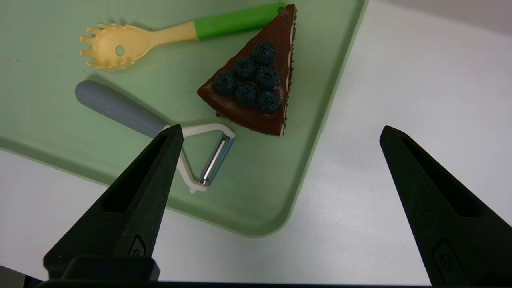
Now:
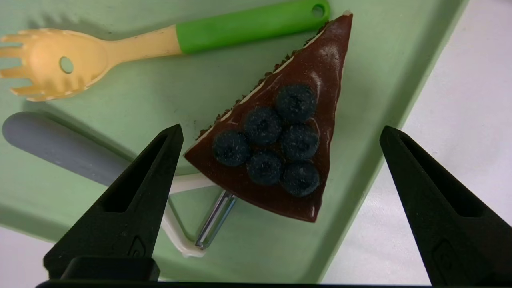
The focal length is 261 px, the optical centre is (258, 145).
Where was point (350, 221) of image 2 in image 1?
[313, 156]
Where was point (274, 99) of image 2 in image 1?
[251, 51]
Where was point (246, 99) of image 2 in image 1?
[235, 54]
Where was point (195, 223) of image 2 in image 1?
[200, 165]
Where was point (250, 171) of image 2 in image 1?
[237, 95]
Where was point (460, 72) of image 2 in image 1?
[376, 48]
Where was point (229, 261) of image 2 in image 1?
[225, 198]
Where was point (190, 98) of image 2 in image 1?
[200, 70]
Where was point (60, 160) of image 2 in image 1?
[110, 111]
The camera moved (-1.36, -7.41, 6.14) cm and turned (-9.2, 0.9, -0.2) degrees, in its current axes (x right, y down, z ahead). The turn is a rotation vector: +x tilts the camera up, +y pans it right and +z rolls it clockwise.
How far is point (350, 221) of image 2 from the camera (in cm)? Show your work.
In image 1: (313, 156)
Lens distortion: small
Corrected for the turn = (313, 156) rotated by (9.2, -0.9, 0.2) degrees = (309, 114)
Shift in y = 114 − 221 = -107 px
Pixels from centre = 114 − 145 = -31 px
Depth = (focal length × move down − pixels from centre × move ahead) ÷ shift = (261 × (-7.41) − (-31) × 6.14) ÷ (-107) = (-1934.01 − (-190.34)) ÷ (-107) = -1743.67 ÷ (-107) = 16.3 cm
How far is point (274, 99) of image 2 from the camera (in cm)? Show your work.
In image 1: (251, 51)
Lens distortion: small
Corrected for the turn = (251, 51) rotated by (9.2, -0.9, 0.2) degrees = (247, 0)
Shift in y = 0 − 99 = -99 px
Pixels from centre = 0 − 145 = -145 px
Depth = (focal length × move down − pixels from centre × move ahead) ÷ shift = (261 × (-7.41) − (-145) × 6.14) ÷ (-99) = (-1934.01 − (-890.3)) ÷ (-99) = -1043.71 ÷ (-99) = 10.5 cm
